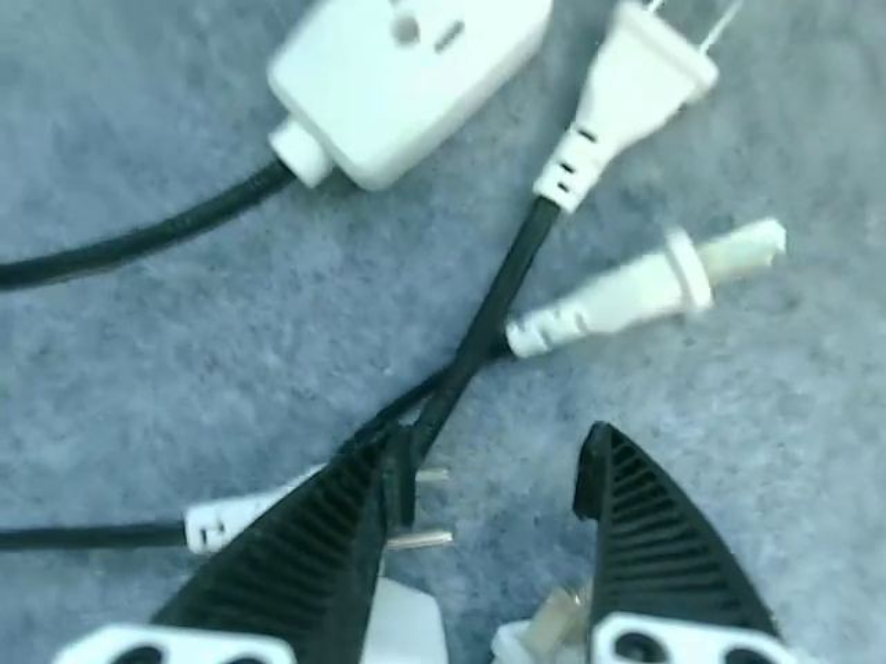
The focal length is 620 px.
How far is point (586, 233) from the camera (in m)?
0.134
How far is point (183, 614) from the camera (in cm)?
8.1
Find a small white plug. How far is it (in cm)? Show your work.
Pixel: (669, 282)
Edge pixels: (541, 353), (775, 220)
Apparent size = sqrt((775 - 541)**2 + (353 - 220)**2) = 269 px
Physical size ~ 5.4 cm
Distance = focal length * physical size / apparent size = 620 * 5.4 / 269 = 12.4 cm
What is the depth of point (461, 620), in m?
0.140
